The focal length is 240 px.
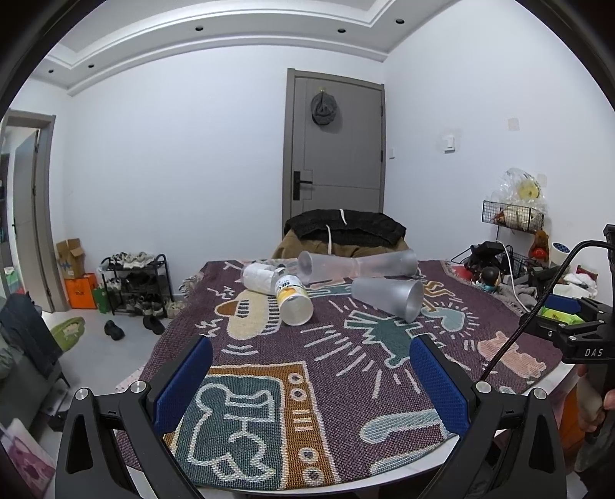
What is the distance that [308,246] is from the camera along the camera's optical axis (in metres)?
0.929

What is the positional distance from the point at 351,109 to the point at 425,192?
100.7 centimetres

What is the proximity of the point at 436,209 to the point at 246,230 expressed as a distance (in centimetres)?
144.2

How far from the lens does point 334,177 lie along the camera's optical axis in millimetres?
1883

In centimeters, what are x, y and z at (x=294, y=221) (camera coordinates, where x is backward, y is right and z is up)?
(-94.8, -6.3, 18.4)

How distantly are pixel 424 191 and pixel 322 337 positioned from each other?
1.436 meters

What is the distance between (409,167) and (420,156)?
159 mm

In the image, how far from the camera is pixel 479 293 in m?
0.552

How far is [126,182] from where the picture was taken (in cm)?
150.4

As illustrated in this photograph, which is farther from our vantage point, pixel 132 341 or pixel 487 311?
pixel 132 341

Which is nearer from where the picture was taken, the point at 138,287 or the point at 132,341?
the point at 132,341

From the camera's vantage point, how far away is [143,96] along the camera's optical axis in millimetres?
1268

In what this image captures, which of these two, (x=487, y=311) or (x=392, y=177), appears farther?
(x=392, y=177)

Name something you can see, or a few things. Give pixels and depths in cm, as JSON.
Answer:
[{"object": "yellow-and-white paper cup", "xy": [293, 299], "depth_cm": 41.8}, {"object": "patterned purple cloth", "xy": [346, 384], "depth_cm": 29.2}, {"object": "white cup", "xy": [257, 276], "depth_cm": 54.2}, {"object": "shoe rack", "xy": [134, 284], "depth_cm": 159.5}, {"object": "frosted grey cup", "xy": [388, 297], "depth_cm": 45.3}, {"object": "dark jacket", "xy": [344, 226], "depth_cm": 95.9}]

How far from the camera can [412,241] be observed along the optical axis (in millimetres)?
1628

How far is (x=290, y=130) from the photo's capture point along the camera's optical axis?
1683 mm

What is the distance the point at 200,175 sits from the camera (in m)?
1.657

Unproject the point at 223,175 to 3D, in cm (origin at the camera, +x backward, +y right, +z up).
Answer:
(-170.3, -68.8, 73.0)
